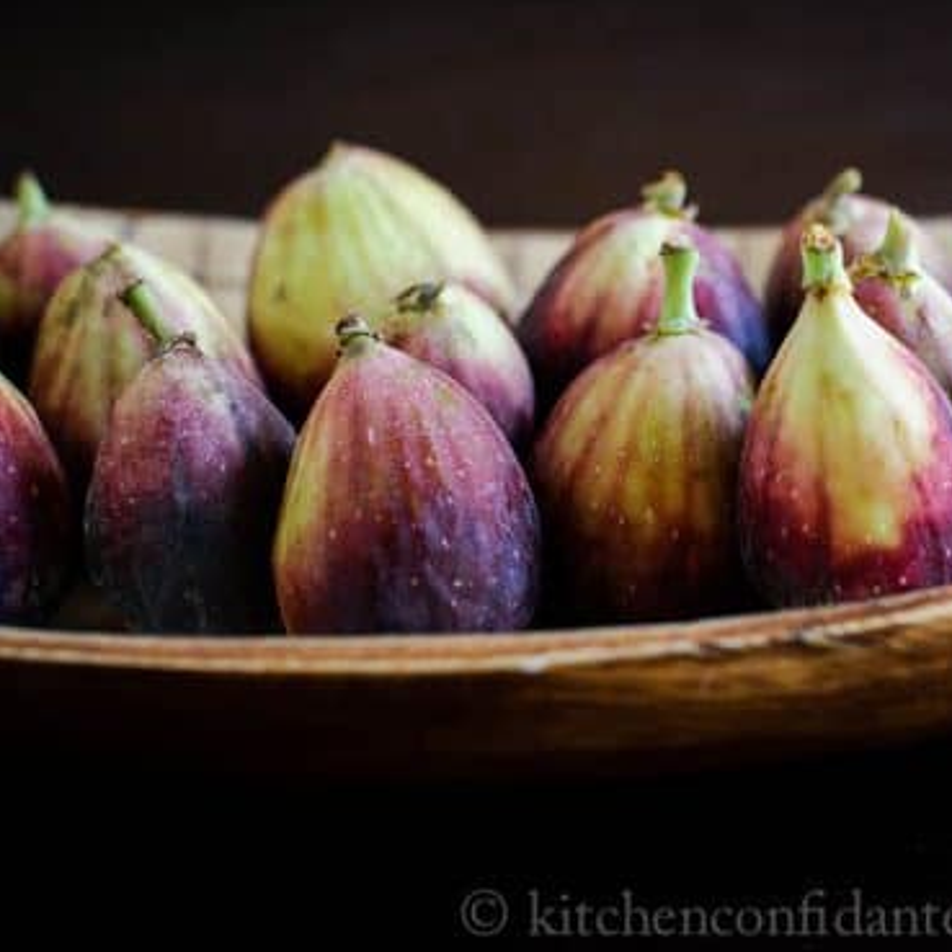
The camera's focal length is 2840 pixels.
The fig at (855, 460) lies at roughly 46 centimeters from the camera.
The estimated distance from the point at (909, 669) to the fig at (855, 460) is 4 centimeters.
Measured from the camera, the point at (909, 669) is 44 centimeters away.
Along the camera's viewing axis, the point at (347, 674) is 43 centimeters out.
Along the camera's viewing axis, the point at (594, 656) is 43 centimeters out.
